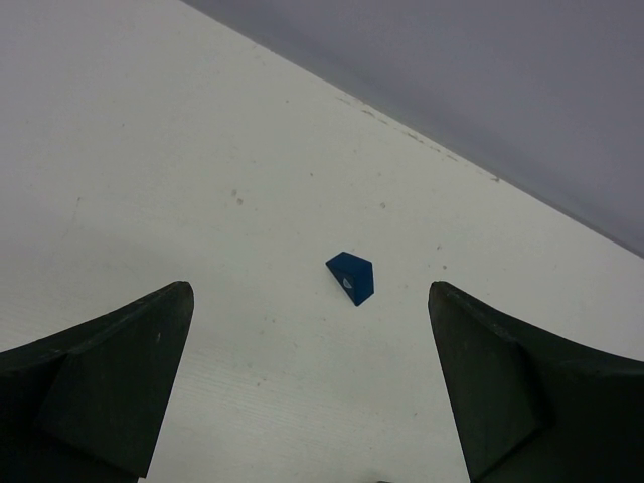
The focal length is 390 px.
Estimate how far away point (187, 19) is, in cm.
48.1
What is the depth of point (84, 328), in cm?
9.8
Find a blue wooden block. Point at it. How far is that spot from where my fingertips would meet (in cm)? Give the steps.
Where the fingertips would meet: pixel (306, 309), depth ≈ 14.8 cm
Blue wooden block: pixel (352, 271), depth ≈ 39.8 cm
Ahead = object depth - fingertip depth = 39.8 - 14.8 = 25.0 cm
Right of the fingertips ≈ 3.3 cm
Down from the fingertips ≈ 0.2 cm
Distance = sqrt(ahead^2 + right^2 + down^2) = sqrt(25.0^2 + 3.3^2 + 0.2^2) = 25.2 cm
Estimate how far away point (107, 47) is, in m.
0.414
